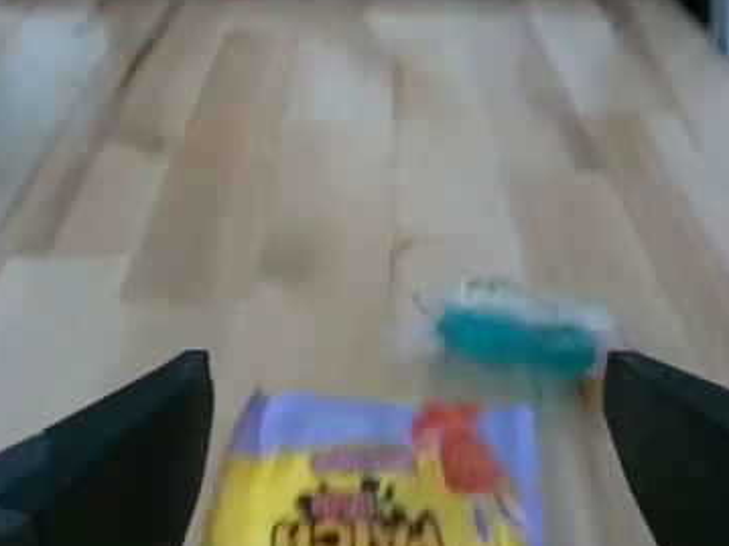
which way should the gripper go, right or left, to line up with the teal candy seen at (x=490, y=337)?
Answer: right
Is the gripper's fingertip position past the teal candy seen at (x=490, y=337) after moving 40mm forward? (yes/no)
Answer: no
